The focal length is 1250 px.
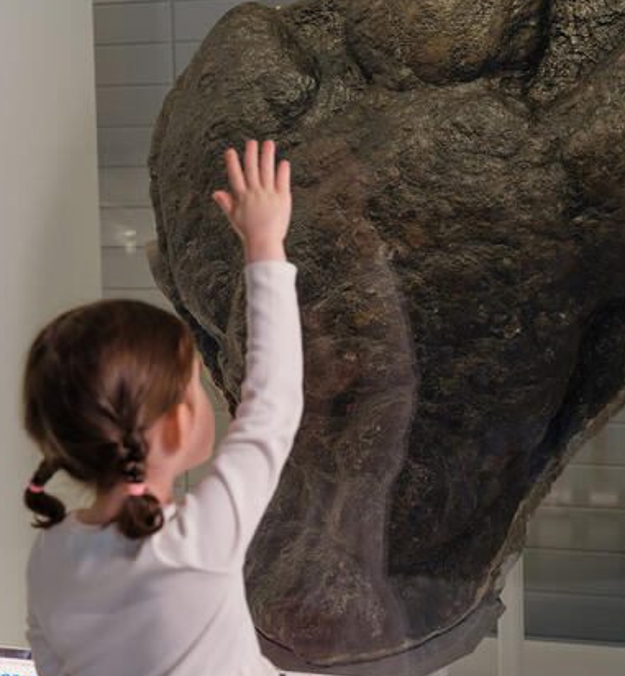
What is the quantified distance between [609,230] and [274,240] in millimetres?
618

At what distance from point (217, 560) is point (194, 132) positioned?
84 centimetres

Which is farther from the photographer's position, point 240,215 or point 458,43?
point 458,43

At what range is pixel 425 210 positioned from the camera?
5.20 feet

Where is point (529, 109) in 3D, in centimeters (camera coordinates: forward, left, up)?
(158, -27, 29)

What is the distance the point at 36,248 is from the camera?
83.9 inches

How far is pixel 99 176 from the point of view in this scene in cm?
204

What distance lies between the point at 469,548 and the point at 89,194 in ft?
2.87

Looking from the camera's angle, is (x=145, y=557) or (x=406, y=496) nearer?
(x=145, y=557)

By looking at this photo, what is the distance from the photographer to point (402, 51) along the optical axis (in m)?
1.62

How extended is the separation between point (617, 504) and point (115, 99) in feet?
3.25

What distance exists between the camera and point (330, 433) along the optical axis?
1700mm

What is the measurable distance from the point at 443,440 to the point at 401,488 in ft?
0.30

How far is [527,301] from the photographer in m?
1.60

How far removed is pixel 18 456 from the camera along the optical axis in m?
2.17

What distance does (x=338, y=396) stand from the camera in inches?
65.9

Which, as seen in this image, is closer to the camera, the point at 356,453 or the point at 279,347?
the point at 279,347

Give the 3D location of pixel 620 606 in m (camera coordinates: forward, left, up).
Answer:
(1.75, -0.44, -0.38)

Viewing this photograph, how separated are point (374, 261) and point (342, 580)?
1.49 ft

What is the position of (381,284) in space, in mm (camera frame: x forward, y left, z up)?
(1623, -90, 69)

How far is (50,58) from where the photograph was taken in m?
2.11
